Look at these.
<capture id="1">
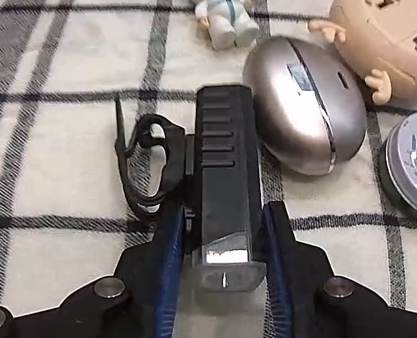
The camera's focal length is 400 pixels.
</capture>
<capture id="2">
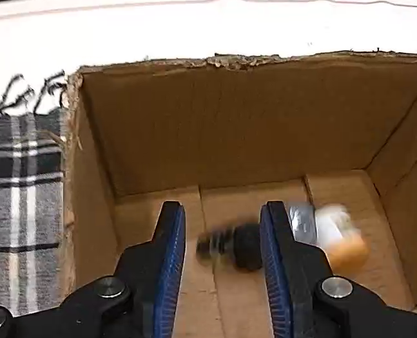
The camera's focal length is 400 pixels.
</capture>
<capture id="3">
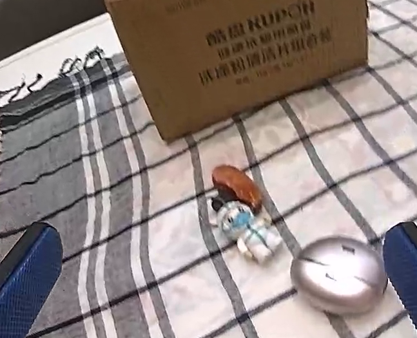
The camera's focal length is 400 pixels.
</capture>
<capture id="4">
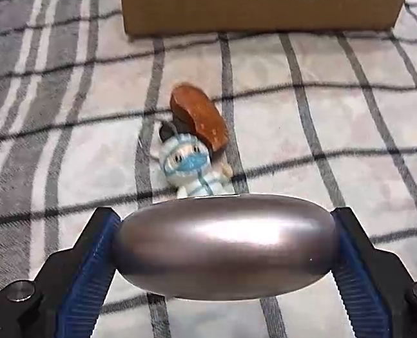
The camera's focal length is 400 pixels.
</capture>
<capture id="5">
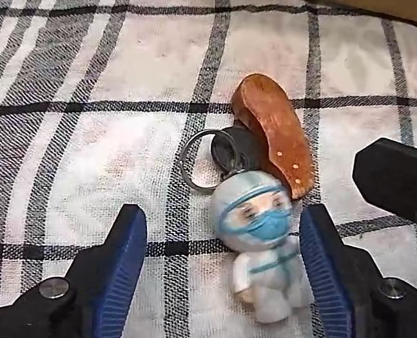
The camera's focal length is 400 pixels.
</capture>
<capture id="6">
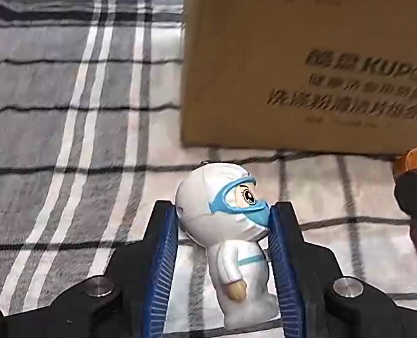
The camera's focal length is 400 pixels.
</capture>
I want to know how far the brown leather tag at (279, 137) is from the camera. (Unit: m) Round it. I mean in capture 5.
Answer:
approximately 0.15m
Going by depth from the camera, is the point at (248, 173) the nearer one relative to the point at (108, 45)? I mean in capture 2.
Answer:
yes
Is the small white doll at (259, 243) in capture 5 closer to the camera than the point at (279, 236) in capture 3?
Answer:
yes
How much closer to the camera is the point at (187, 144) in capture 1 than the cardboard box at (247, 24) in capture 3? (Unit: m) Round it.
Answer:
0.19m
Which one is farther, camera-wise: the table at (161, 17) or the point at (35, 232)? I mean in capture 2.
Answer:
the table at (161, 17)
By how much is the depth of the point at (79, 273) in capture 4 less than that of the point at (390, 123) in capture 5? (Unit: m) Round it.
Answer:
0.09m
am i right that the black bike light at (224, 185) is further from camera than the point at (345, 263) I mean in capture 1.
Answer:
no
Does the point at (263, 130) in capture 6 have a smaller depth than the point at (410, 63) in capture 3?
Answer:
yes
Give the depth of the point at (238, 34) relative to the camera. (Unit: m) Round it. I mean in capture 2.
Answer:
approximately 0.43m
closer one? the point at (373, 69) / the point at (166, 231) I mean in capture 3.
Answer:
the point at (166, 231)
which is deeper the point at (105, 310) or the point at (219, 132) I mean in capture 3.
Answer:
the point at (219, 132)
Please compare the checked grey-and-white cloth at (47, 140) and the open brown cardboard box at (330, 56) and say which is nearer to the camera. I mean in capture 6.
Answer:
the open brown cardboard box
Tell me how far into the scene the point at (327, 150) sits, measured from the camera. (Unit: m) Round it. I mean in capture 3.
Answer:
approximately 0.33m
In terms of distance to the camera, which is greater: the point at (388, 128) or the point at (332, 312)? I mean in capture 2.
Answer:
the point at (388, 128)
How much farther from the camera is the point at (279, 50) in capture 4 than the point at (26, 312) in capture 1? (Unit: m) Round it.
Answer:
0.17m
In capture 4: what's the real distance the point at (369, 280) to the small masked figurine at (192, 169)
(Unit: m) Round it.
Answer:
approximately 0.12m
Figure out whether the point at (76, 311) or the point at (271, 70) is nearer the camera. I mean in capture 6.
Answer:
the point at (76, 311)
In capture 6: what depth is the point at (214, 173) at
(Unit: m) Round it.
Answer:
approximately 0.12m
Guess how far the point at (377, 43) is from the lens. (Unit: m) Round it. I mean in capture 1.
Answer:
approximately 0.16m
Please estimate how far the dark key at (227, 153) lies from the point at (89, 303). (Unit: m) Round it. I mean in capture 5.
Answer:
approximately 0.09m
